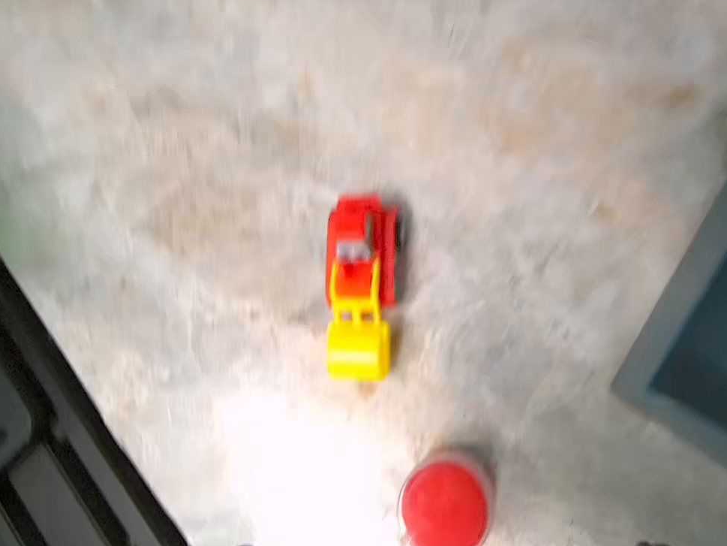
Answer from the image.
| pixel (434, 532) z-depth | 6.6in. |
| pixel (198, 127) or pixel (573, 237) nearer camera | Pixel (573, 237). |
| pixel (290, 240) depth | 9.6in. |
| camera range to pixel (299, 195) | 9.8in. |
